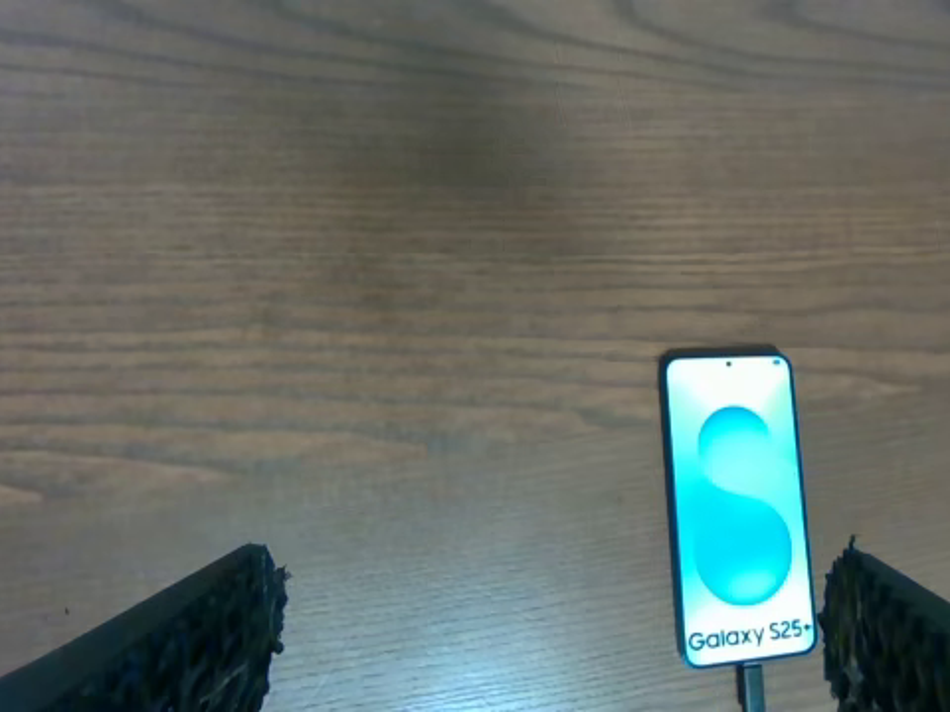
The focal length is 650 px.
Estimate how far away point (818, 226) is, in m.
0.380
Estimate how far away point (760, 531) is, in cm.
33.2
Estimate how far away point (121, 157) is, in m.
0.297
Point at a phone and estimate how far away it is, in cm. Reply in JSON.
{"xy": [727, 386], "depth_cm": 34.1}
